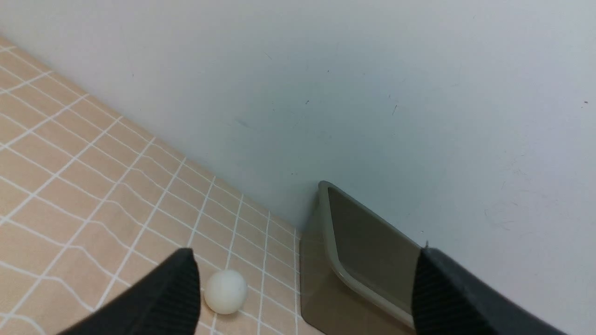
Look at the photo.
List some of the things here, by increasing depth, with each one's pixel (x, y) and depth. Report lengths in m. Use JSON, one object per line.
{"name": "white ball", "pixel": [226, 292], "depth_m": 0.375}
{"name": "gray storage bin", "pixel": [357, 270], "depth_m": 0.657}

